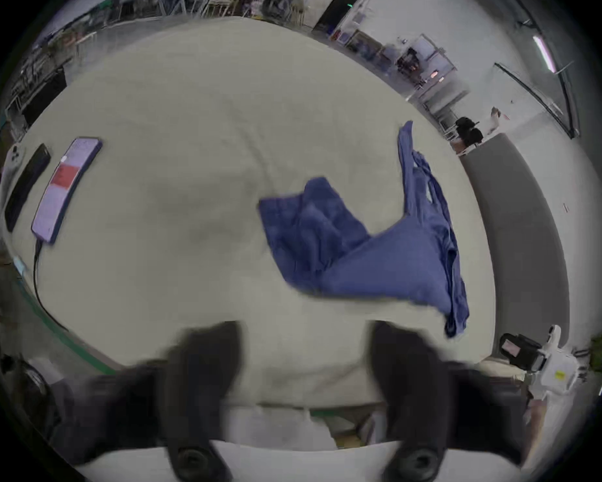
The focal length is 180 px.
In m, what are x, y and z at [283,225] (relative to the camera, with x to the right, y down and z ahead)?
(-0.020, -0.018, 0.212)

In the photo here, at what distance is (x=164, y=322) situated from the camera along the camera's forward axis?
0.439ft

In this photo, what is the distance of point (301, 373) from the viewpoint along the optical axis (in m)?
0.172

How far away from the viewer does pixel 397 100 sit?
0.692 m

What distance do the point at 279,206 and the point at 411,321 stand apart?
28.4cm

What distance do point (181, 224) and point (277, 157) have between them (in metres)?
0.155

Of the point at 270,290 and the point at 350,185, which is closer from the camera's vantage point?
the point at 270,290

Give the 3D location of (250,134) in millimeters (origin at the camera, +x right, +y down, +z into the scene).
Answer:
(-75, -156, 237)

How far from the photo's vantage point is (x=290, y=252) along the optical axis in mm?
206

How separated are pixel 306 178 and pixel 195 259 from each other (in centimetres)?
17.8

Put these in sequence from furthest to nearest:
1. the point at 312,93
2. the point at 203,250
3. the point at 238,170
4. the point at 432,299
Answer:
1. the point at 312,93
2. the point at 432,299
3. the point at 238,170
4. the point at 203,250

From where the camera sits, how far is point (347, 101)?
1.334 feet

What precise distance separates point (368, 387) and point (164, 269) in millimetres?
295

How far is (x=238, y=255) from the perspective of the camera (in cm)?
18.5

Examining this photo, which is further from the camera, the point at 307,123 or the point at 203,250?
the point at 307,123

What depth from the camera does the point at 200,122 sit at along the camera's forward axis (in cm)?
20.9

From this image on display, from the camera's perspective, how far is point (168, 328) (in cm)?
13.4

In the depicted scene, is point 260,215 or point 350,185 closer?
point 260,215

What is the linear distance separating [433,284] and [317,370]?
0.815ft

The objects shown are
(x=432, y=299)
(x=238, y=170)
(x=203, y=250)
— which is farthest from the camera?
(x=432, y=299)

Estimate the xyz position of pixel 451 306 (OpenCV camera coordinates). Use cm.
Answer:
(33.7, 14.8, 30.6)

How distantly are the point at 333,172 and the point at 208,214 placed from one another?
199 millimetres

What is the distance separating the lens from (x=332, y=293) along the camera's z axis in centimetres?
20.7
